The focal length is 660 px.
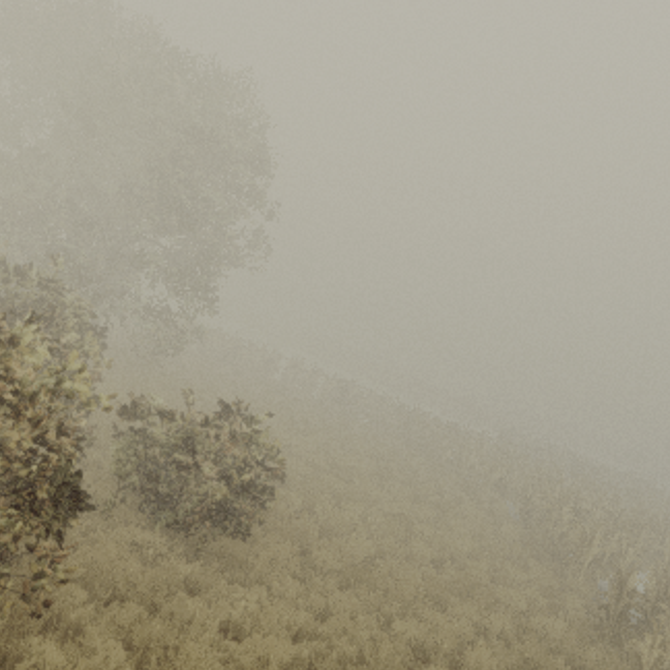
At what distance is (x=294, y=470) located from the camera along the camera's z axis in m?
18.5

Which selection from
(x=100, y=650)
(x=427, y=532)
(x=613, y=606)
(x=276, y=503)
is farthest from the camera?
(x=427, y=532)

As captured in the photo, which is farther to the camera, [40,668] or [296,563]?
[296,563]

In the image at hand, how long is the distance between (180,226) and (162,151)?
4118mm

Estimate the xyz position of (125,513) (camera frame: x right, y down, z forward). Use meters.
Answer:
(-3.40, 2.83, 11.94)

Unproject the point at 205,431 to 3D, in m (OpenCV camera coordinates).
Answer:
(-2.18, 1.56, 12.19)

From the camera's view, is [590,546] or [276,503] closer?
[276,503]

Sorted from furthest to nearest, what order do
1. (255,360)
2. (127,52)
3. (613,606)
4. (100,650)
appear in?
1. (255,360)
2. (127,52)
3. (613,606)
4. (100,650)

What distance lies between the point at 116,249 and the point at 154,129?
538 cm

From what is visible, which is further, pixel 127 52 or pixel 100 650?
pixel 127 52

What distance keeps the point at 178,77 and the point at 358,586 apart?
766 inches

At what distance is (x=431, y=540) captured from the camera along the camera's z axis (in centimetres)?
1668

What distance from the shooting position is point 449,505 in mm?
20442

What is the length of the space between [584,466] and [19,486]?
34.7 metres

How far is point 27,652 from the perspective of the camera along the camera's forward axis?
26.7 ft

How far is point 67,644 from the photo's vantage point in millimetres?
8442

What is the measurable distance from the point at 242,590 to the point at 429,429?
21.1 meters

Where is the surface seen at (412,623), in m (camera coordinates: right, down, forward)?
(1.40, 4.78, 12.06)

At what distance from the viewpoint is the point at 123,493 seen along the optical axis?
483 inches

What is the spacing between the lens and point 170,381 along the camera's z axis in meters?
24.6

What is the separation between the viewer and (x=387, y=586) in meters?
12.7

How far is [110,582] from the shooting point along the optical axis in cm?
1005

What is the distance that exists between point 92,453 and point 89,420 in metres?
2.60
